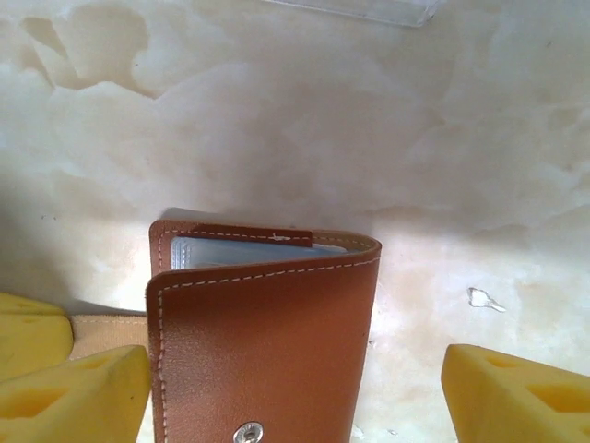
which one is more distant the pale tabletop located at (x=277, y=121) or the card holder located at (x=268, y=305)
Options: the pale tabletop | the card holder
the pale tabletop

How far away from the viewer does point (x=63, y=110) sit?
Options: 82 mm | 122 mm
122 mm

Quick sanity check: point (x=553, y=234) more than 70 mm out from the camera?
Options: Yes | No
Yes

